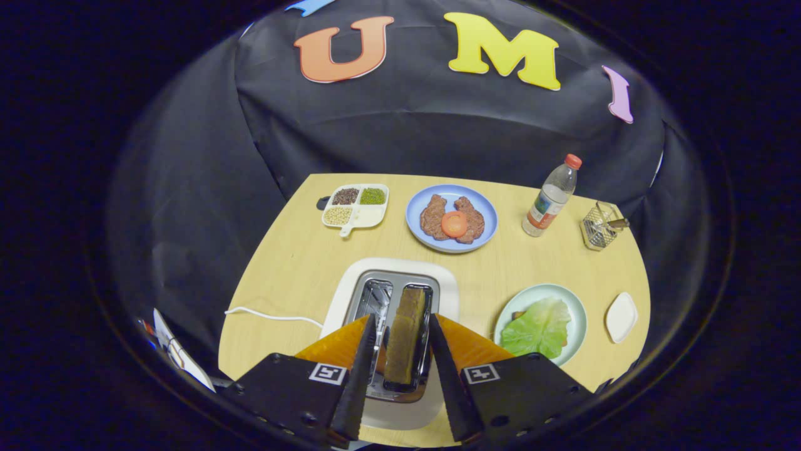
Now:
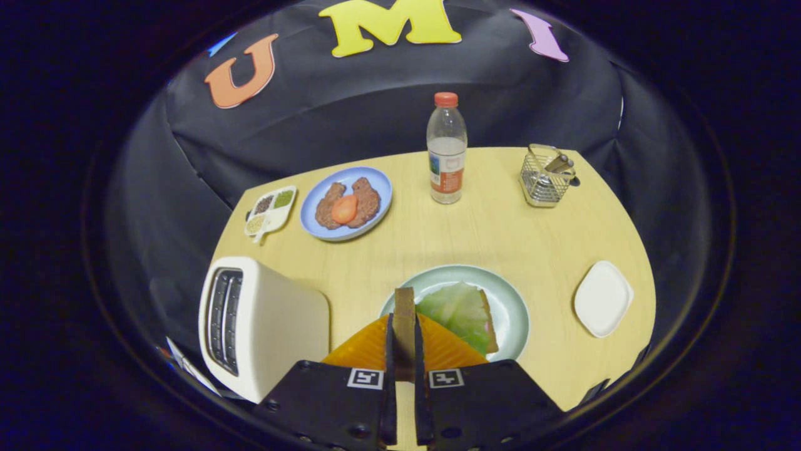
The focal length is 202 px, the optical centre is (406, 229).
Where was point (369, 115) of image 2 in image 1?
[465, 136]
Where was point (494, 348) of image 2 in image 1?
[565, 343]
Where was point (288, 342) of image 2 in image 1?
hidden
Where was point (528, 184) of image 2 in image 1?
[589, 231]
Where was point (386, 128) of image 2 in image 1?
[475, 152]
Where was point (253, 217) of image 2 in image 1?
[331, 206]
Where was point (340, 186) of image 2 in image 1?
[442, 199]
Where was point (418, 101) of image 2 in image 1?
[511, 136]
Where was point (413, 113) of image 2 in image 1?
[502, 146]
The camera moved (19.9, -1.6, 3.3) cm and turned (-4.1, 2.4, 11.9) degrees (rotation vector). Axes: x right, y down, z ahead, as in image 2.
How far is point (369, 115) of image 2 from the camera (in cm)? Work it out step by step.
Same point in image 1: (465, 136)
Lens distortion: too large to triangulate
Depth: about 50.6 cm
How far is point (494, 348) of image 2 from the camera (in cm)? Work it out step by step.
Same point in image 1: (565, 343)
Lens distortion: too large to triangulate
Depth: about 19.1 cm
